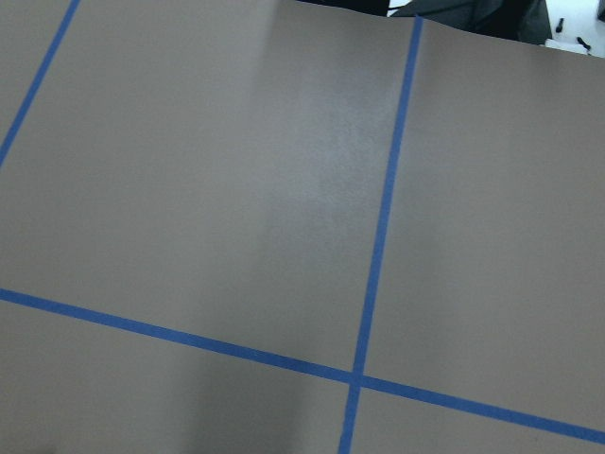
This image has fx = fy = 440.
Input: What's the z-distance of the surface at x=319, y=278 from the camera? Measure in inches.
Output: 16.1 in.
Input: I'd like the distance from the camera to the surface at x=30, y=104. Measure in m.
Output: 0.482 m.
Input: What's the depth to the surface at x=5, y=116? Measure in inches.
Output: 18.8 in.
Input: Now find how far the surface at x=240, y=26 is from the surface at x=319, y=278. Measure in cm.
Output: 31.2 cm.
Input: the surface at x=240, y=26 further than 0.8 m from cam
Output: Nope.
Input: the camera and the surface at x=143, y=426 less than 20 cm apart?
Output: Nope.
